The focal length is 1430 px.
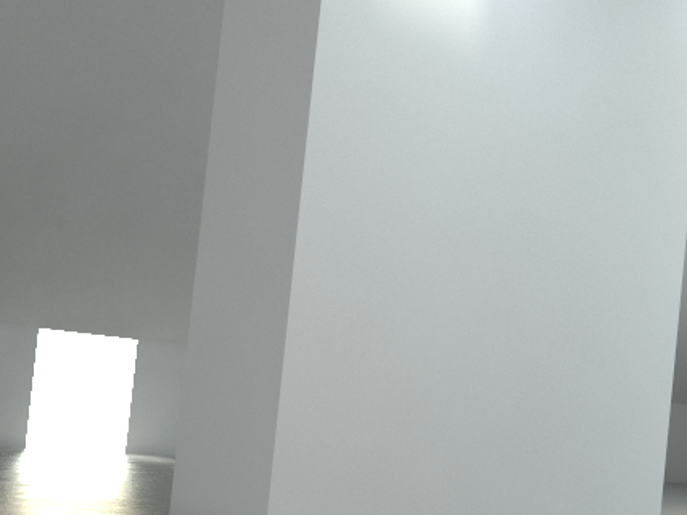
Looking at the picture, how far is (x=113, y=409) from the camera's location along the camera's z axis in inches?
954

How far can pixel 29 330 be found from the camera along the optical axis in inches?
427

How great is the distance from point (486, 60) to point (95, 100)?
3.23 meters

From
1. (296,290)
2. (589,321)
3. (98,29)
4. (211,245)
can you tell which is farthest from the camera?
(98,29)

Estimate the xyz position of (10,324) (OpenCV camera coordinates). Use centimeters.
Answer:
(-243, 50, 1073)

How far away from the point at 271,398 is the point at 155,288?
5113 millimetres

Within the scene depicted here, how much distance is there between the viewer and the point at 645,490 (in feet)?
24.5

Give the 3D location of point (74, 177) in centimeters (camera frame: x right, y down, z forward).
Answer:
(-175, -51, 961)

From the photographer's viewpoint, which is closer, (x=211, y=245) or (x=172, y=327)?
(x=211, y=245)

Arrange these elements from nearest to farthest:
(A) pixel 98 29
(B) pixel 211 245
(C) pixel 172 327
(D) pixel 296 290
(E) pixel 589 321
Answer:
(D) pixel 296 290, (B) pixel 211 245, (E) pixel 589 321, (A) pixel 98 29, (C) pixel 172 327

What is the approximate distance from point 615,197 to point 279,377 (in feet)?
7.58

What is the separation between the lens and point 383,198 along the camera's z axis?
628 centimetres

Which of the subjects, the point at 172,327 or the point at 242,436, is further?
the point at 172,327

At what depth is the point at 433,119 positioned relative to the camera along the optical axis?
6474mm

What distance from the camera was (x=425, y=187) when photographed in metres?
6.44

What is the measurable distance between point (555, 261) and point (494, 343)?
1.92 ft

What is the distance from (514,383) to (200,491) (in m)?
1.60

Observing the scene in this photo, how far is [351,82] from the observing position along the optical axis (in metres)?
6.16

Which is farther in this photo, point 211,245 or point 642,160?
point 642,160

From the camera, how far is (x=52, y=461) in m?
9.69

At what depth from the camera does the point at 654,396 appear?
24.6 feet

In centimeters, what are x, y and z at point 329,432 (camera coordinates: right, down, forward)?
(-6, 74, 607)

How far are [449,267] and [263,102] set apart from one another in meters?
1.12
